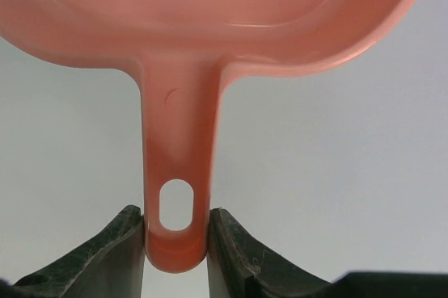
### teleop here, will the dustpan handle fit between the pads at 50mm open? Answer in JSON.
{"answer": true}

### In this picture, how far from the camera is the pink dustpan (millimetres)? Answer in JSON.
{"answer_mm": 123}

### The dustpan handle, length end to end (millimetres)? Answer in JSON.
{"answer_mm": 79}

### I'd like the distance from the camera to the dustpan handle. Report lengths in millimetres. Answer in JSON.
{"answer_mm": 115}

